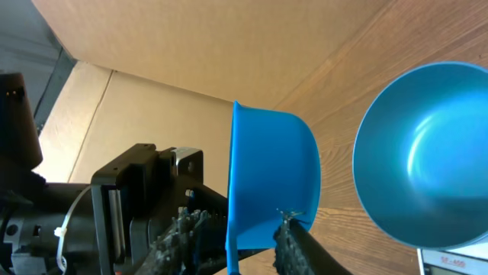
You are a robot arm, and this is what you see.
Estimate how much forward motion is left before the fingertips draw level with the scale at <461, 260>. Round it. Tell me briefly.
About 10 centimetres along the axis.
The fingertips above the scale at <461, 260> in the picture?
Yes.
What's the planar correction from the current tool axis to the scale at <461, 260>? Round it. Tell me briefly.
Move 22 centimetres to the right and 14 centimetres down.
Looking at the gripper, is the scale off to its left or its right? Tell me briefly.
Hmm, right.
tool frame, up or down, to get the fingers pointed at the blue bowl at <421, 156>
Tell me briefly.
It's down in the gripper's frame.
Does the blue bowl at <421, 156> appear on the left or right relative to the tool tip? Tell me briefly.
For the blue bowl at <421, 156>, it's right.
